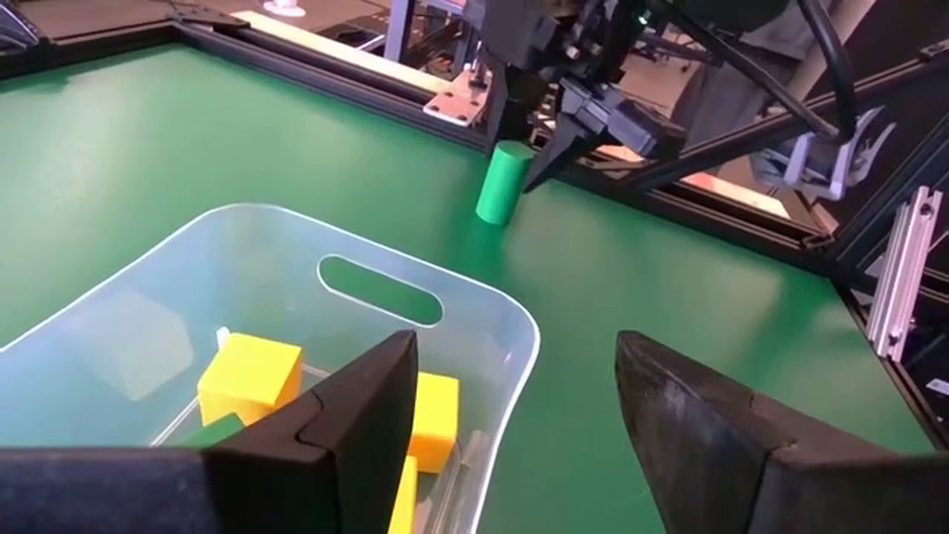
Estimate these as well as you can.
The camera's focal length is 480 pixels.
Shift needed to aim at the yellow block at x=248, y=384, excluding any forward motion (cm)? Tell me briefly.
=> Move the gripper 9.8 centimeters left and 4.8 centimeters down.
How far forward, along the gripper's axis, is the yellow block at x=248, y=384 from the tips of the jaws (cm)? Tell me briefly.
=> About 6.0 centimeters along the axis.
